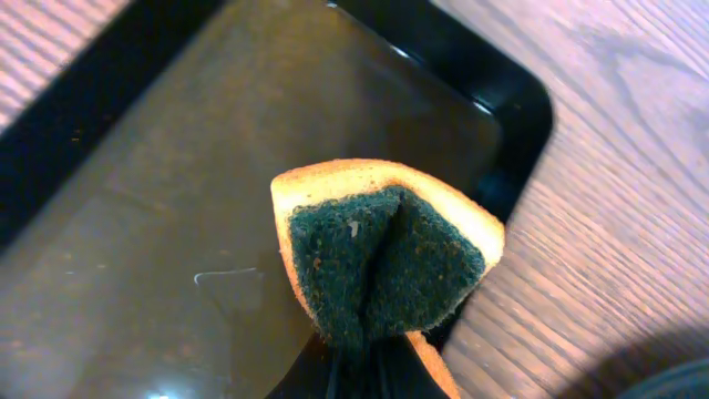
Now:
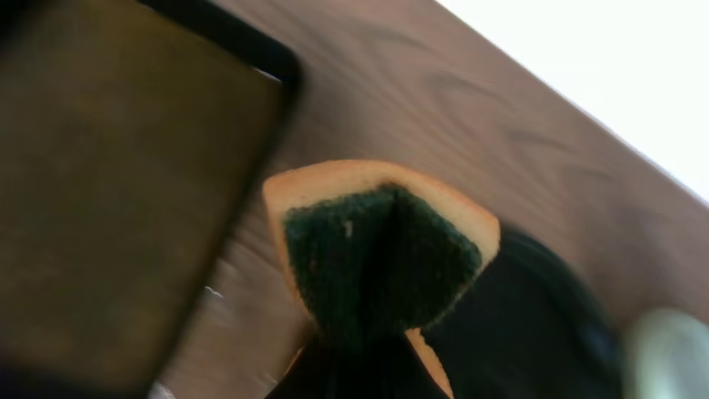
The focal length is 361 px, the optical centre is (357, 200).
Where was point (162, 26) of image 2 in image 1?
[351, 32]
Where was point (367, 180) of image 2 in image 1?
moved
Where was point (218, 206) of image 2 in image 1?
hidden
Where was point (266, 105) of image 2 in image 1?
[471, 148]
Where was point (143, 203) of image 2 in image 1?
hidden
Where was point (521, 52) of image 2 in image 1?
out of view
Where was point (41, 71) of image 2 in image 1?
[211, 88]
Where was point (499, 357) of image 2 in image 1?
out of view
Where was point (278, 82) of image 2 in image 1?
[489, 115]
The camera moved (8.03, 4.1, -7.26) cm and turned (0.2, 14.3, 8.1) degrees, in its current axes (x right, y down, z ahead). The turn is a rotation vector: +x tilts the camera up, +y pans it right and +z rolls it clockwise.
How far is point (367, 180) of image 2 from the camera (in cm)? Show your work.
Same point in image 1: it moved, so can't triangulate
Estimated depth ≈ 7.9 cm
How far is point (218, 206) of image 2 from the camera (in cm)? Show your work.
Same point in image 1: hidden, so can't triangulate
Estimated depth ≈ 25.7 cm
